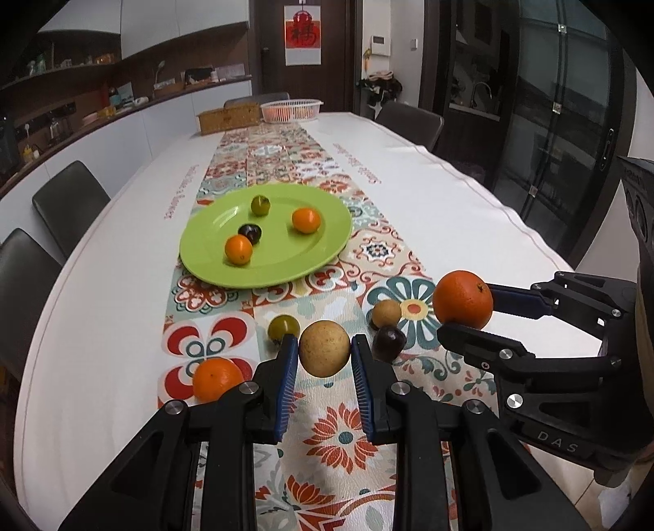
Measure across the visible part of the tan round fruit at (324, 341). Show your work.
Real size ≈ 2.8 cm
Edge pixels: (324, 320), (324, 377)
Size in the image = 377 - 320 = 57 px
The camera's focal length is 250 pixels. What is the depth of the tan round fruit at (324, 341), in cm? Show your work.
Depth = focal length * real size / size in the image = 250 * 2.8 / 57 = 12.3 cm
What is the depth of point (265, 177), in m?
0.448
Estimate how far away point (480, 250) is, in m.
0.299
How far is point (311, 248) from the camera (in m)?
0.283
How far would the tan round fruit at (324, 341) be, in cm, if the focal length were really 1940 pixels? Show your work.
Depth = focal length * real size / size in the image = 1940 * 2.8 / 57 = 95.3 cm
